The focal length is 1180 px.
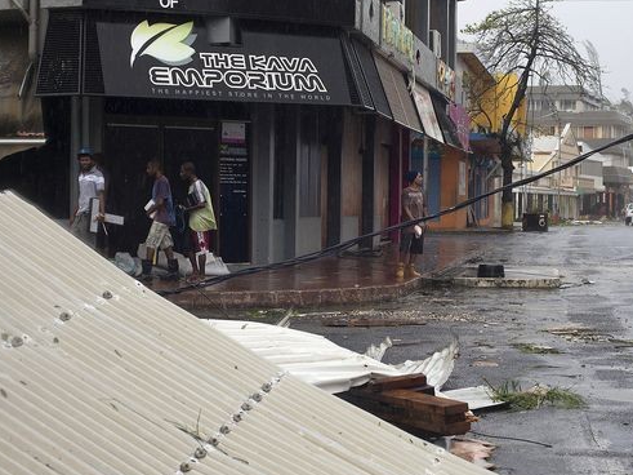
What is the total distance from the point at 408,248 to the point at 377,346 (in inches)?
380

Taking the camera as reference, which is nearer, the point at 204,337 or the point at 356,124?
the point at 204,337

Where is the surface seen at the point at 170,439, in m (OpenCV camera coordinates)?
(-0.37, 0.52, 3.01)

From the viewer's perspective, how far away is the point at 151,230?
1619 cm

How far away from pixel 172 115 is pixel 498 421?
486 inches

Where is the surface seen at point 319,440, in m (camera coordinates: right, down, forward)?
(0.01, 0.61, 3.52)

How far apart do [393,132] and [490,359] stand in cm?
2086

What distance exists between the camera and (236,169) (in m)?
19.2

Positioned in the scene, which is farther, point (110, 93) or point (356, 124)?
point (356, 124)

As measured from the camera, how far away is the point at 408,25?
99.2ft

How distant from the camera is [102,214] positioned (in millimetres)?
16167

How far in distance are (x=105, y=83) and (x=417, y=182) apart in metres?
5.71

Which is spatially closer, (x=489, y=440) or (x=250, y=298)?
(x=489, y=440)

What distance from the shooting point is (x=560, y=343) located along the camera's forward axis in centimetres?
1114

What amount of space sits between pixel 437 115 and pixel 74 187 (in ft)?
54.9

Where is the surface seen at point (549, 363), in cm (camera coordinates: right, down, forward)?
(194, 104, 978)

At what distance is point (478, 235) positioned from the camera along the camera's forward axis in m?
42.2

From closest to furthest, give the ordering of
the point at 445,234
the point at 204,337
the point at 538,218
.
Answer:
the point at 204,337 < the point at 445,234 < the point at 538,218

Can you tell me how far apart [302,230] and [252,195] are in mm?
2126

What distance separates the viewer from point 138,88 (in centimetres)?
1689

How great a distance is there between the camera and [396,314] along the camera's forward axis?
1384cm

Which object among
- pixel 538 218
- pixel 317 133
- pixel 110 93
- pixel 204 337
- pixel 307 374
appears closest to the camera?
pixel 204 337

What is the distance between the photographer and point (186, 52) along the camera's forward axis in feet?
57.7
